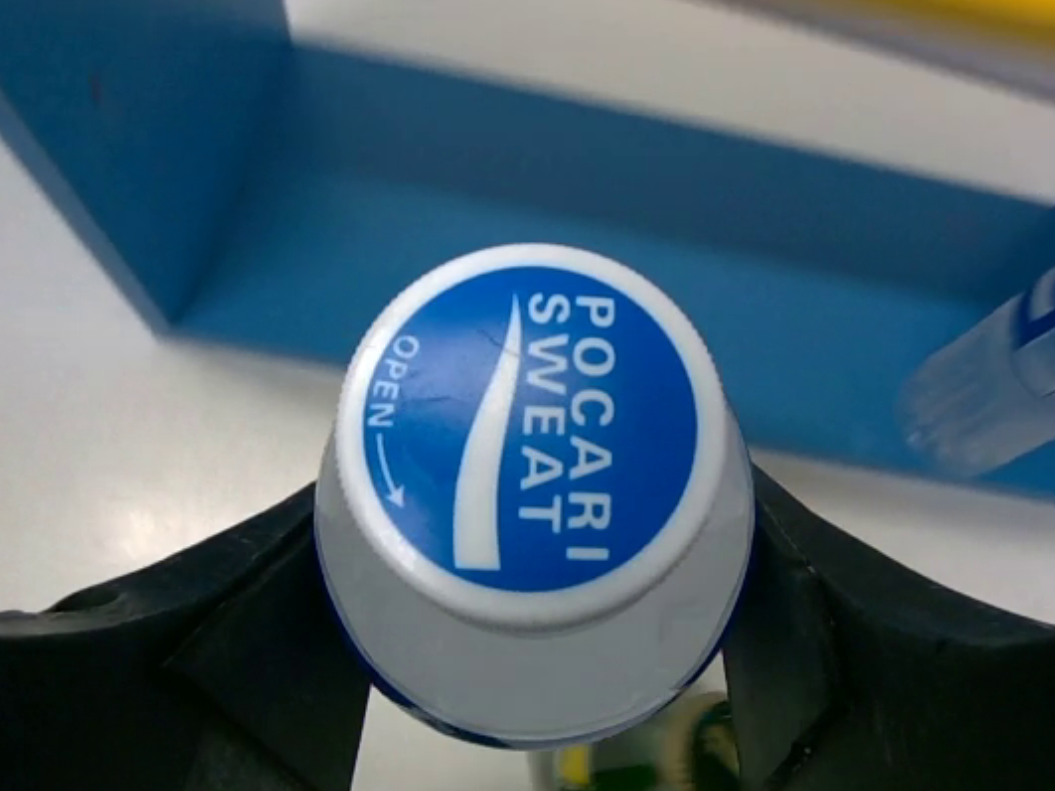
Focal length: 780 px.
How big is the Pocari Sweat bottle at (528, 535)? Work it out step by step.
Real size ≈ 5.9 cm
Opposite edges: (473, 738), (604, 258)
Apparent size = √((604 - 473)² + (738 - 258)²) = 498 px
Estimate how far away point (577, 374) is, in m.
0.081
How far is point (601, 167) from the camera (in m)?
0.455
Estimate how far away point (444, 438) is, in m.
0.078
